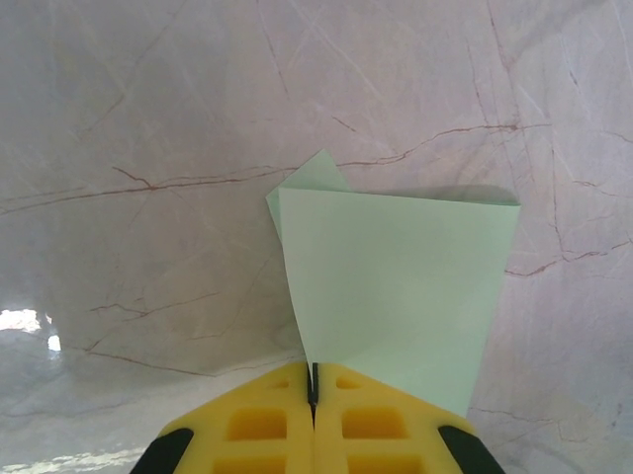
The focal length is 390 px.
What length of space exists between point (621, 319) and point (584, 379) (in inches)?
1.22

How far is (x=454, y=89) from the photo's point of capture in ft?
0.318

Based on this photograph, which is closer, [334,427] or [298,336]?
[334,427]

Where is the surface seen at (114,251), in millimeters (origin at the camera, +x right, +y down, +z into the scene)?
(-41, 3, 81)

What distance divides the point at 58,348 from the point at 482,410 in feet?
0.473

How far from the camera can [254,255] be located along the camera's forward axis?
0.092 metres

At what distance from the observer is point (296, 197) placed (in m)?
0.091

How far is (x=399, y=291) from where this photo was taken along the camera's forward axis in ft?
0.361

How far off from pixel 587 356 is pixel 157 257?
178 mm

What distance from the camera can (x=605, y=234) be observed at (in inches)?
5.51

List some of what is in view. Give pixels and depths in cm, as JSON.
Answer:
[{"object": "table", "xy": [148, 118], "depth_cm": 7.5}]

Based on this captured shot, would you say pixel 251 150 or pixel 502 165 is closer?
pixel 251 150

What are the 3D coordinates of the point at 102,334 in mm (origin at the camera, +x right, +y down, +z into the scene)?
(-46, 21, 86)

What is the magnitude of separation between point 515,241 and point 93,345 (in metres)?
0.122

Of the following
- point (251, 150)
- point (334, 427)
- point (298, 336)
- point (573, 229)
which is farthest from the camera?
point (573, 229)

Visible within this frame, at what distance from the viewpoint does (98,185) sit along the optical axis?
0.075m

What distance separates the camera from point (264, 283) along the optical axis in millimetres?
96

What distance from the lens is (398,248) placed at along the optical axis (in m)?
0.105
